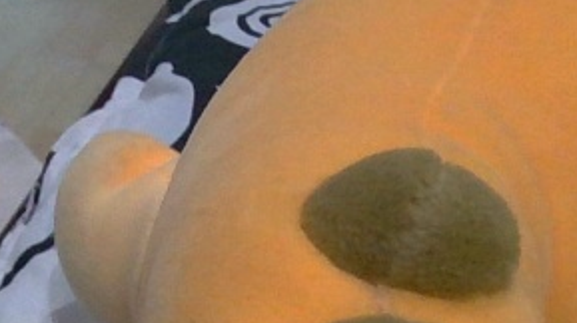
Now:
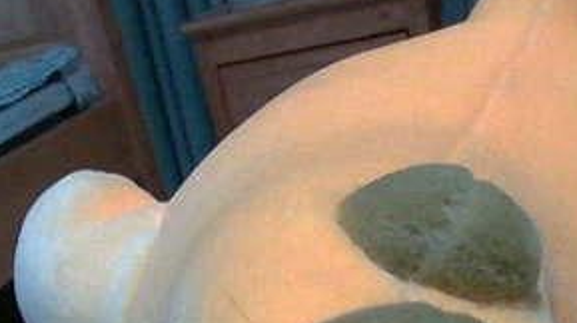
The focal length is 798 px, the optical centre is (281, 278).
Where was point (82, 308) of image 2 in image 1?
moved
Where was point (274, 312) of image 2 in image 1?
moved
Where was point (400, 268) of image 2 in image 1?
moved
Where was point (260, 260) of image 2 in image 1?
moved
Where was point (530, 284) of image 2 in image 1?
on the gripper
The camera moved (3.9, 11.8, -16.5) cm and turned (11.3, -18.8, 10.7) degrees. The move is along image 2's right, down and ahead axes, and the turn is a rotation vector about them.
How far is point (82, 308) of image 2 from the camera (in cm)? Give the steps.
Same point in image 1: it moved, so can't triangulate
Depth by eye ≈ 15.5 cm
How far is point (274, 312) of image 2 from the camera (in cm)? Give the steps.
Same point in image 1: it moved, so can't triangulate
Depth by eye ≈ 7.1 cm
